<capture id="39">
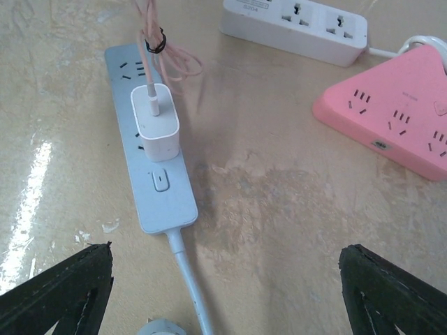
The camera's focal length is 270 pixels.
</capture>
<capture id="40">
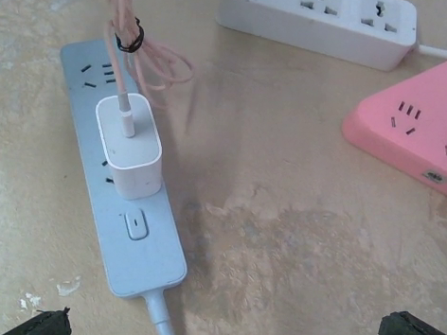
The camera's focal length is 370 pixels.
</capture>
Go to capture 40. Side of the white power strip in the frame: right.
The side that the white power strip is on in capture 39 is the right.
